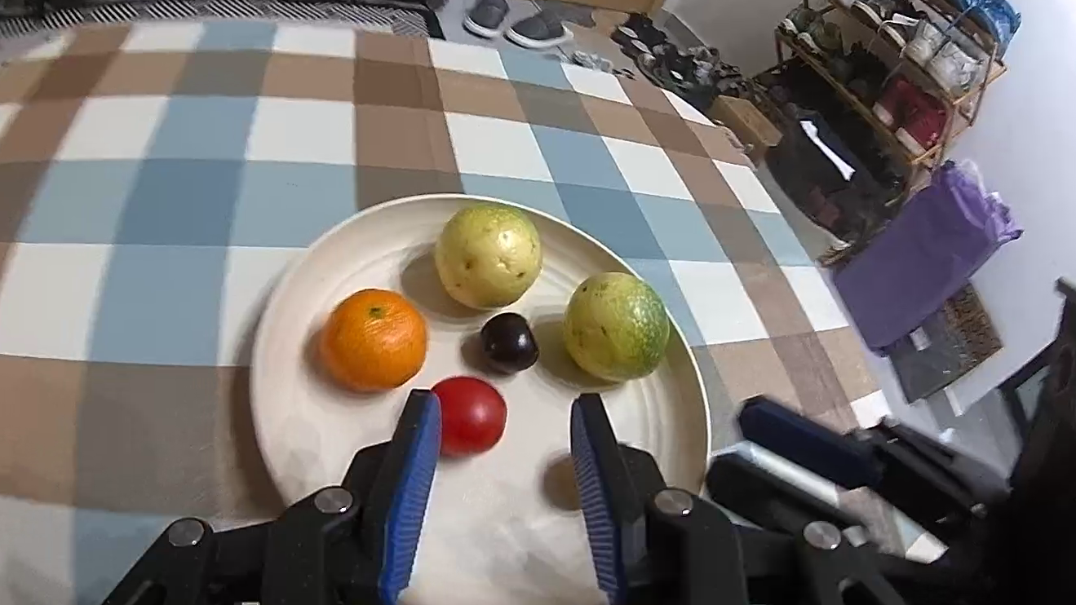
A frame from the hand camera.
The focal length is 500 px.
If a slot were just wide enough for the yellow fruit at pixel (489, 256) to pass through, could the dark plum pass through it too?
Yes
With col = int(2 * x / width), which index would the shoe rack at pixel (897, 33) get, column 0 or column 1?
Column 1
